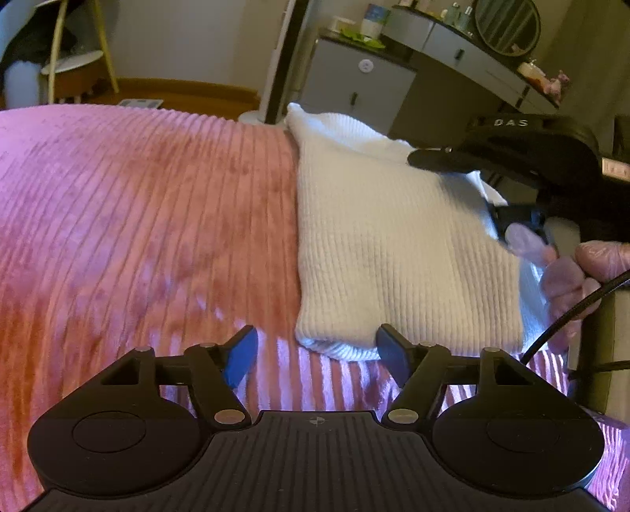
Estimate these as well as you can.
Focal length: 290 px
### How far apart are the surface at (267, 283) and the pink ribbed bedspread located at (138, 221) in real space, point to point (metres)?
Around 0.102 m, point to point.

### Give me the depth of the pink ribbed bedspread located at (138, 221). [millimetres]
That's 176 mm.

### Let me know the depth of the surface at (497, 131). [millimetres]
Around 125 mm.

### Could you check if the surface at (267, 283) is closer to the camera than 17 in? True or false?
True.

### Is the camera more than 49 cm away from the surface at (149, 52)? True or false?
True.

